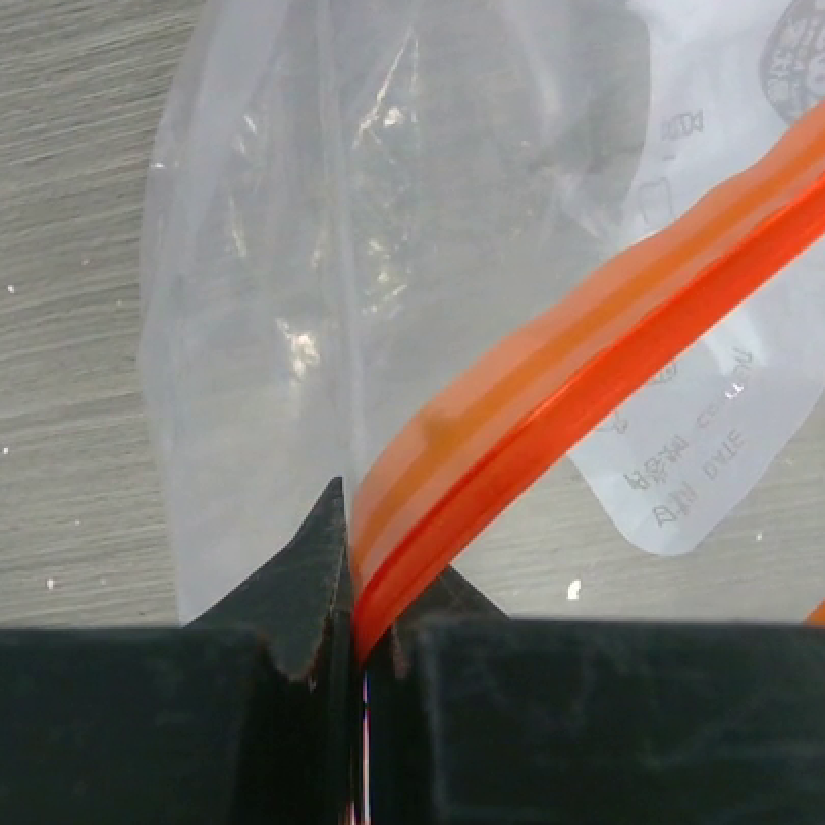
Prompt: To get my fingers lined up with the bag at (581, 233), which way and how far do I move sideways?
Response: right 8.7 cm

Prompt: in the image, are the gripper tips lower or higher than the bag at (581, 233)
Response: lower

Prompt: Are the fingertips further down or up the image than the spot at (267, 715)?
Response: up

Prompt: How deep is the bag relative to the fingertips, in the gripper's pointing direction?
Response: 17.8 cm

